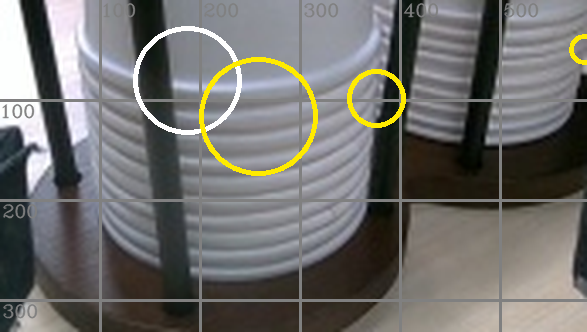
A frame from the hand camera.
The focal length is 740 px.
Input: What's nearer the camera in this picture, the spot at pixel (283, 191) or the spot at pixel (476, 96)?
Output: the spot at pixel (283, 191)
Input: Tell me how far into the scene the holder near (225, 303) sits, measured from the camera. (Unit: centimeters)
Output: 18 cm
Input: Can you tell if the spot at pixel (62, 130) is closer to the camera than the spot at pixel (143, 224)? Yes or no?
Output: no
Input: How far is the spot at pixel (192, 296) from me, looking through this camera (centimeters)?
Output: 17 cm
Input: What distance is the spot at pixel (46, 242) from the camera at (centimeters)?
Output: 19 cm
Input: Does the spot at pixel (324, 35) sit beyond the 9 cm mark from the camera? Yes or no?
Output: yes
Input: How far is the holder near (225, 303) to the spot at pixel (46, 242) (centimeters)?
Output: 5 cm
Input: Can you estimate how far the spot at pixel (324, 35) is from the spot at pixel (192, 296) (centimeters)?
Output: 7 cm
